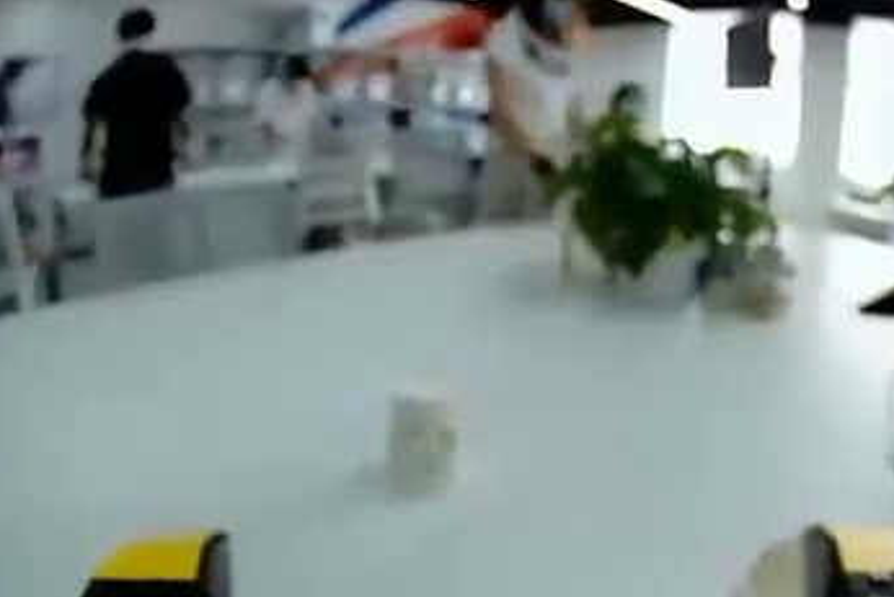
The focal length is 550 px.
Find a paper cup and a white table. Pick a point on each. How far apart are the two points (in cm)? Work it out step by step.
Paper cup: at (425, 438), depth ≈ 40.7 cm
White table: at (603, 417), depth ≈ 55.3 cm
Difference in the image plane ≈ 16.4 cm
Depth difference = 55.3 − 40.7 = 14.6 cm
Total distance = √(difference in the image plane² + depth difference²) = √(16.4² + 14.6²) = 22.0 cm
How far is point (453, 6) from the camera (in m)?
5.29
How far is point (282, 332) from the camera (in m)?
0.73
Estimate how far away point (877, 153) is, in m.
4.14
